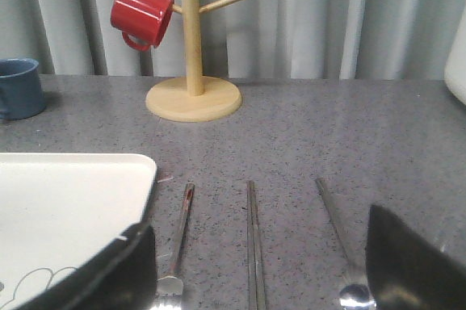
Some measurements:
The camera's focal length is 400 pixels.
Prompt: How much up or down, in end-effector terms, separates the jaws' aim from the spoon at (358, 302)? Roughly is fine.
Response: Down: 16 cm.

Prompt: Say how far the tool tip is from the slim silver utensil handle at (189, 189). Roughly is fine.
Response: Roughly 33 cm.

Prompt: From fingertips to the silver fork at (165, 308), what's the distance? Roughly is fine.
Response: Roughly 23 cm.

Prompt: Before grasping the spoon at (358, 302), does the gripper need to go left?
Response: Nope.

Prompt: Distance the end effector must still advance to come level with the spoon at (358, 302)? Roughly is fine.
Response: Roughly 16 cm.

